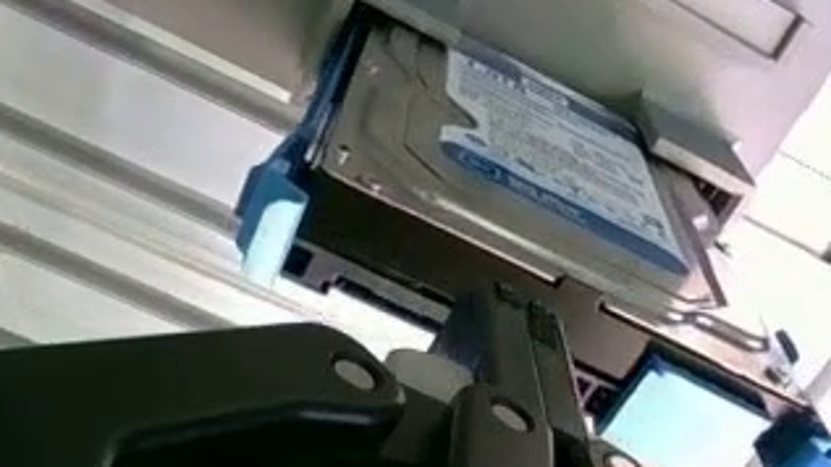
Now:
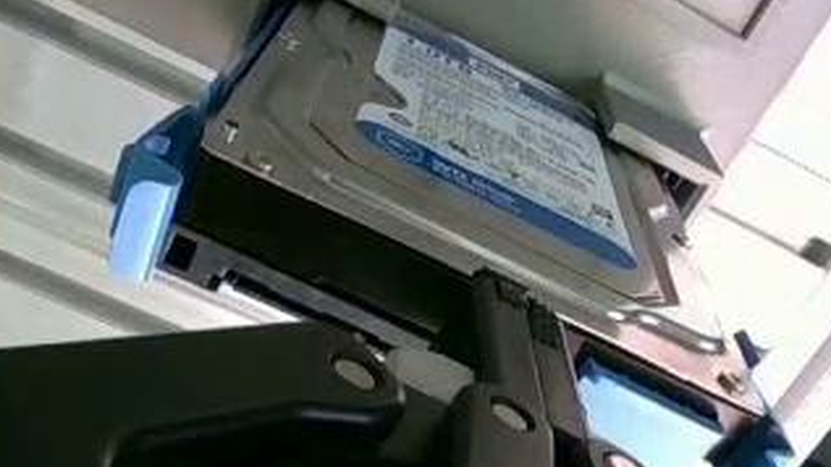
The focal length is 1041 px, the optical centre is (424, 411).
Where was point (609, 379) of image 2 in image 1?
[673, 372]
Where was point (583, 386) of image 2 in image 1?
[649, 380]
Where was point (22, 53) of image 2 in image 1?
[101, 72]
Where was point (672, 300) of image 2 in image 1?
[721, 302]
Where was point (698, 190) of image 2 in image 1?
[733, 199]
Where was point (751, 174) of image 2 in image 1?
[777, 184]
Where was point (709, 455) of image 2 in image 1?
[757, 441]
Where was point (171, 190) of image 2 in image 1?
[299, 207]
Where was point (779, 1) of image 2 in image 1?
[807, 25]
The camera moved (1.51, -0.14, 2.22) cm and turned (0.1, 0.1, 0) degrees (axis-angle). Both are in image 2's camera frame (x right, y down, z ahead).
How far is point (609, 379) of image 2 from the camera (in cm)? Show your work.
Same point in image 1: (673, 372)
Lens distortion: small
With the camera's turn undone = (673, 372) rotated by (-0.1, -0.1, 0) degrees = (671, 374)
Shift in x = 671 - 609 = 62 px
Pixels from centre = 671 - 424 = 247 px
Depth = (focal length * move right - pixels from centre * move ahead) / shift = (1041 * 1.51 - 247 * 2.22) / 62 = (1571.91 - 548.34) / 62 = 1023.57 / 62 = 16.5 cm
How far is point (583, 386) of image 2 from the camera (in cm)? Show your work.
Same point in image 1: (649, 380)
Lens distortion: small
With the camera's turn undone = (649, 380) rotated by (-0.1, -0.1, 0) degrees = (647, 382)
Shift in x = 647 - 583 = 64 px
Pixels from centre = 647 - 424 = 223 px
Depth = (focal length * move right - pixels from centre * move ahead) / shift = (1041 * 1.51 - 223 * 2.22) / 64 = (1571.91 - 495.06) / 64 = 1076.85 / 64 = 16.8 cm
